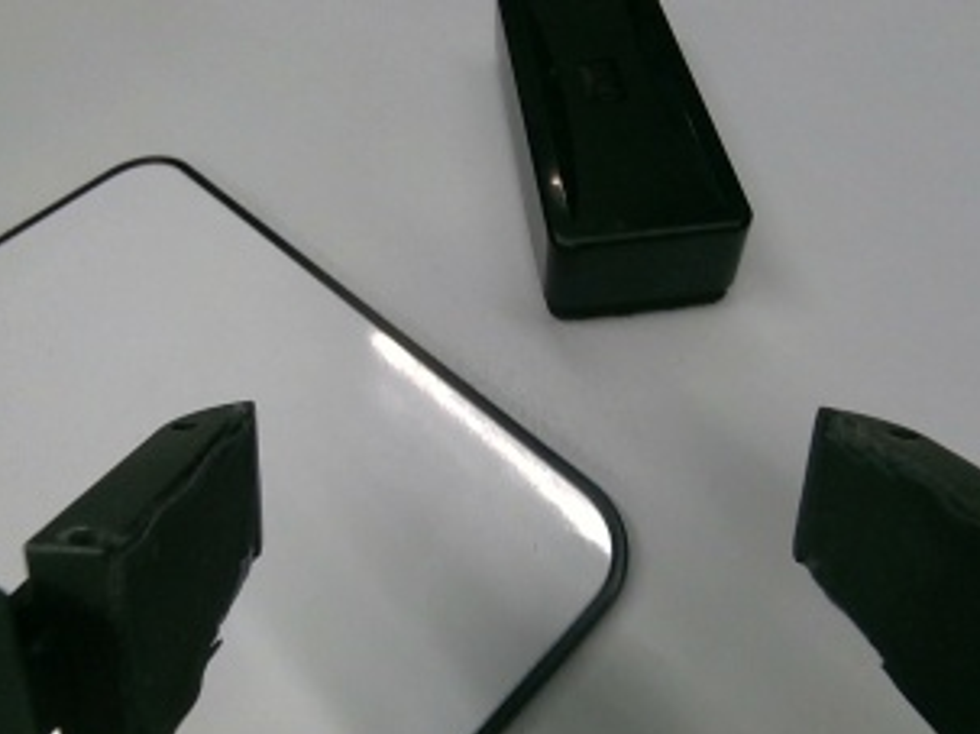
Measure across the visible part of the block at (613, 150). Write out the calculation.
Real span ~ 4.9 cm
Edges: (532, 164), (717, 134)
Span in the image = sqrt((717 - 532)**2 + (164 - 134)**2) = 187 px
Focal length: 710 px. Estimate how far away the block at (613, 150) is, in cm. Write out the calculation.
Distance = focal length * real span / span in the image = 710 * 4.9 / 187 = 18.6 cm
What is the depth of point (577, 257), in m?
0.170
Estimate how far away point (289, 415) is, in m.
0.174
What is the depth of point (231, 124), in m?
0.246
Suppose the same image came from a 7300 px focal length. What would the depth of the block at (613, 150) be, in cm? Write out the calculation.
Distance = focal length * real span / span in the image = 7300 * 4.9 / 187 = 191.3 cm
